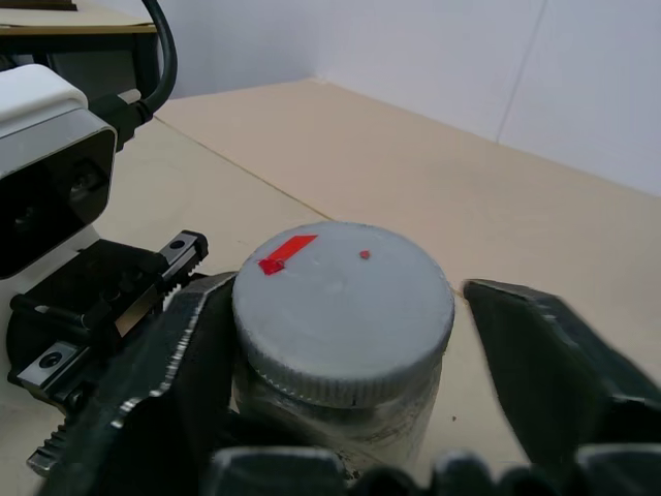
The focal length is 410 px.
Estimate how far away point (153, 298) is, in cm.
14.7
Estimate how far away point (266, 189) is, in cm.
44.4
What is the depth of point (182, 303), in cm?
7.4
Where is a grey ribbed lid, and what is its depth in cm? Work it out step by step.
Position in the image: (347, 326)
Opposite edges: (234, 314), (452, 314)
Size in pixels = 452 - 234 = 218 px
True size ≈ 4.4 cm
Depth = focal length * true size / size in pixels = 410 * 4.4 / 218 = 8.3 cm
